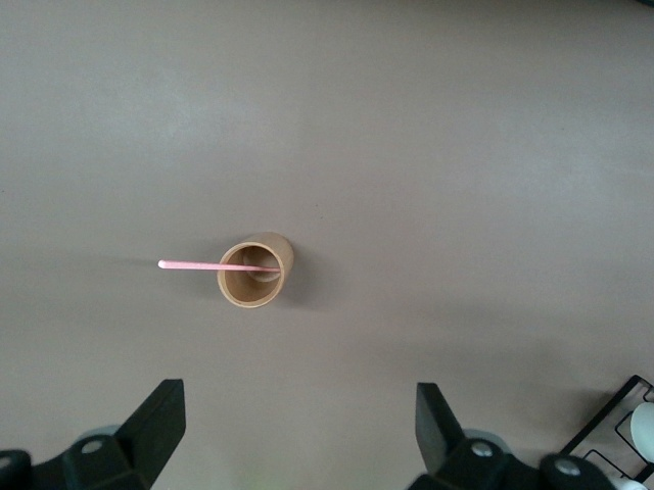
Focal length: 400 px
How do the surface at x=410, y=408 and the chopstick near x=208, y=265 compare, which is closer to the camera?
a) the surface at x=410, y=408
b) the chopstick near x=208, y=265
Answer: b
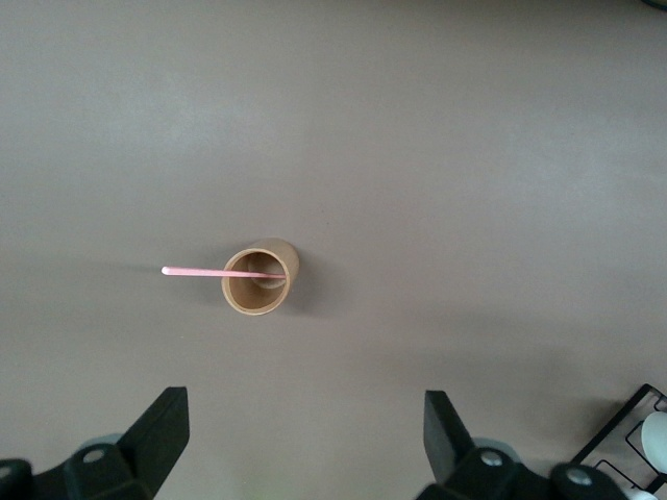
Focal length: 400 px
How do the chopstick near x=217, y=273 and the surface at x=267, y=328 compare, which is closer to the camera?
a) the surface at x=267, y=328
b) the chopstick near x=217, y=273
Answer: b
